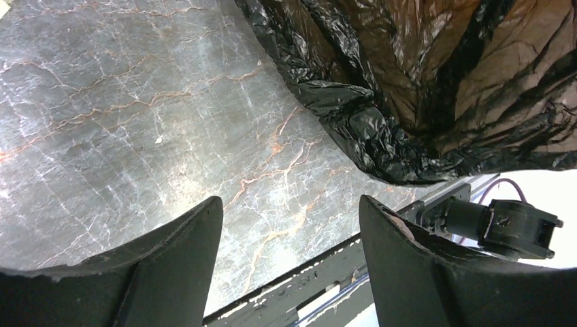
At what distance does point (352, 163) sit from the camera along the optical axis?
354 millimetres

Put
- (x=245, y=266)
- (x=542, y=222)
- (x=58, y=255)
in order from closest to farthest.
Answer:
(x=58, y=255)
(x=245, y=266)
(x=542, y=222)

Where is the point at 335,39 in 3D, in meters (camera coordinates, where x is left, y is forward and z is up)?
(-0.028, 0.196, 0.083)

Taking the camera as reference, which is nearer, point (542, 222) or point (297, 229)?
point (297, 229)

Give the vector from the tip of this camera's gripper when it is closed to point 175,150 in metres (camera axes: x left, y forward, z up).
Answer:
(0.086, 0.071, 0.029)

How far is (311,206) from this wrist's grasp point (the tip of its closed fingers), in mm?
176

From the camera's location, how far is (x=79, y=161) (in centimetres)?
18.4

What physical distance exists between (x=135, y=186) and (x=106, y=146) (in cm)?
3.3

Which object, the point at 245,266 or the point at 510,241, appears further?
the point at 510,241

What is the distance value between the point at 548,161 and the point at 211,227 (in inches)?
7.50

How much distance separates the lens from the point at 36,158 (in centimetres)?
17.0

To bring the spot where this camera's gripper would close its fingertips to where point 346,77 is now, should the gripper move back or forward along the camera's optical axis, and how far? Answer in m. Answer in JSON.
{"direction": "forward", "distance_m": 0.059}

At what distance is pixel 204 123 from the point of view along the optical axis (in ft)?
0.760

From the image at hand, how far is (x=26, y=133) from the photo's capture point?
0.544 ft

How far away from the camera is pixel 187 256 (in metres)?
0.097

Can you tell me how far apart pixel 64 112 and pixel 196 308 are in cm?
14.9

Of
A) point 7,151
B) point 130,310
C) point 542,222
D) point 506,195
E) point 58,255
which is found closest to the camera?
point 130,310

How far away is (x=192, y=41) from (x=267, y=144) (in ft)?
0.341

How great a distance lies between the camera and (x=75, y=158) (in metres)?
0.182

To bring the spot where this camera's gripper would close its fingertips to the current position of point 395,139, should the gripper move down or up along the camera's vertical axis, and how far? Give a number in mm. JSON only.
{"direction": "up", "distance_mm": 37}

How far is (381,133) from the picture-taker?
21.3 centimetres

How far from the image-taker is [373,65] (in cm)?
19.9

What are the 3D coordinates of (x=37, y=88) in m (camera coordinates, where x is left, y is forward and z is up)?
(0.146, 0.166, 0.044)

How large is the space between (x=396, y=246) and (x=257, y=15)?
0.169 m

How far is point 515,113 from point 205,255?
18.4 centimetres

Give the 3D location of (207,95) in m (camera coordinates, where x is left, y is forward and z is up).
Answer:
(0.067, 0.230, 0.054)

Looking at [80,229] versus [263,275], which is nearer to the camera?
[80,229]
